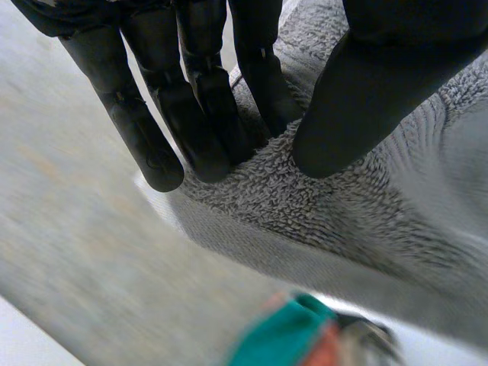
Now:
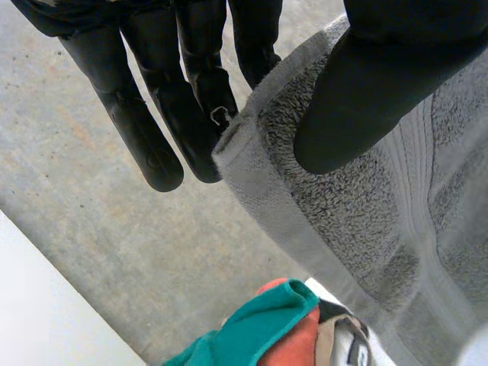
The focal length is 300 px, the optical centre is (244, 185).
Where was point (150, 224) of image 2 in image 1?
[136, 256]
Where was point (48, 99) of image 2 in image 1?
[6, 135]
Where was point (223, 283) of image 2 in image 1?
[226, 310]
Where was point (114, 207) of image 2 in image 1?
[93, 242]
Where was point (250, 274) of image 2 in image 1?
[254, 296]
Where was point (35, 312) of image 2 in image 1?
out of view
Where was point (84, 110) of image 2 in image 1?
[47, 141]
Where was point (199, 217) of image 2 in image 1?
[189, 240]
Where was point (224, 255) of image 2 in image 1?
[222, 278]
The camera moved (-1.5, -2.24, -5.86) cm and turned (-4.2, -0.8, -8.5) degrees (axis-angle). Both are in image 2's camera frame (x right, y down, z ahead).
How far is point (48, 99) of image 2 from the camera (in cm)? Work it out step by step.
Same point in image 1: (6, 135)
Lens distortion: small
With the camera's turn undone = (6, 135) rotated by (4.2, 0.8, 8.5) degrees = (20, 78)
Disparity in x = 20 - 48 = -28 px
Pixels from centre = 20 - 244 = -224 px
Depth = (focal length * move right - pixels from centre * move ahead) / disparity = (300 * (-1.5) - (-224) * (-5.86)) / (-28) = (-450 - 1312.64) / (-28) = -1762.64 / (-28) = 63.0 cm
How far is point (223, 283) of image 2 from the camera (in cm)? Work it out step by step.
Same point in image 1: (226, 310)
Lens distortion: small
With the camera's turn undone = (226, 310) rotated by (4.2, 0.8, 8.5) degrees = (214, 281)
Disparity in x = 214 - 223 = -9 px, too small to triangulate
Depth ~ 69.9 cm
